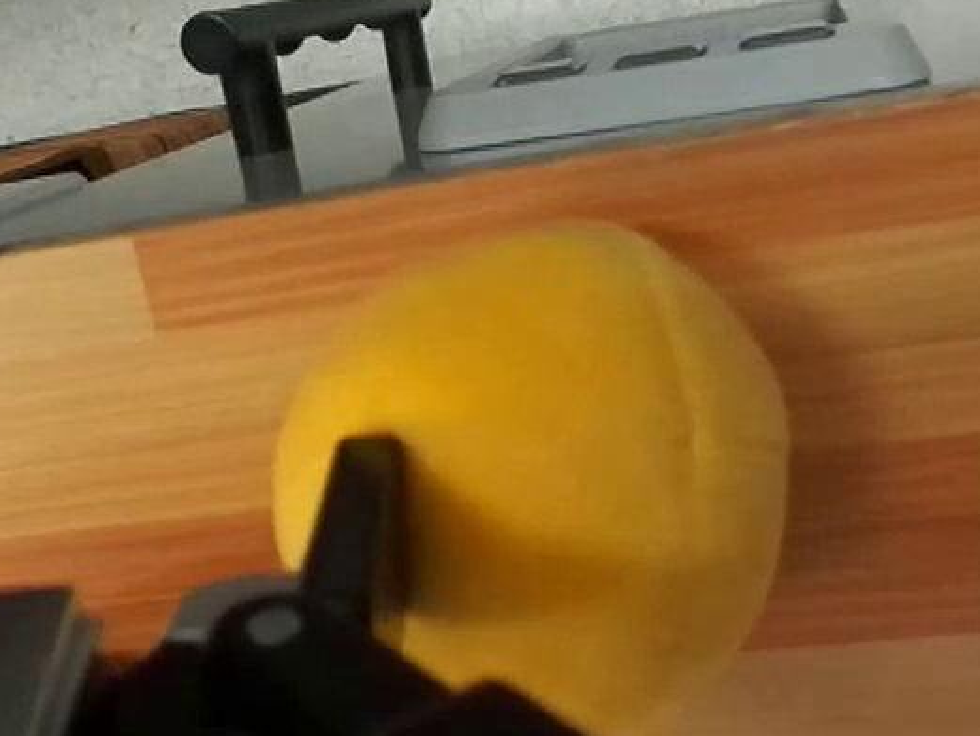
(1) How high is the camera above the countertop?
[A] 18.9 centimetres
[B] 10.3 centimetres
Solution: [A] 18.9 centimetres
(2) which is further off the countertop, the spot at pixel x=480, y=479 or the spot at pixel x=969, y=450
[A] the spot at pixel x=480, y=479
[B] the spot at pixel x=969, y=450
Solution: [A] the spot at pixel x=480, y=479
